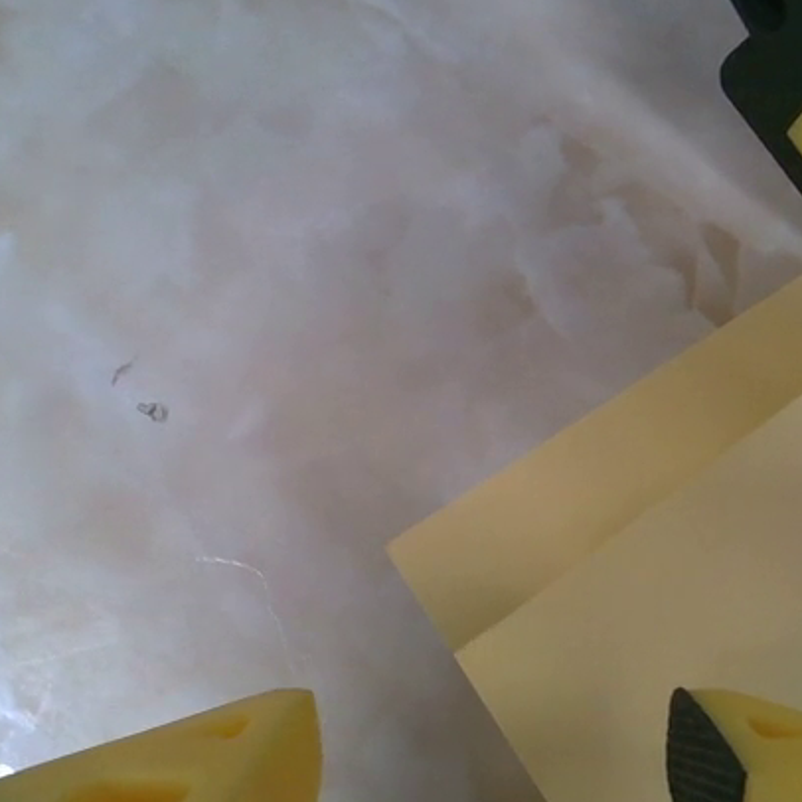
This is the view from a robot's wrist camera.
gripper pushed 0.09 m where it points... still short of the paper near (516,534)?
a) Yes
b) No
b
How much do the fingers need to go left or right to get in line with the paper near (516,534)?
Right by 0.004 m
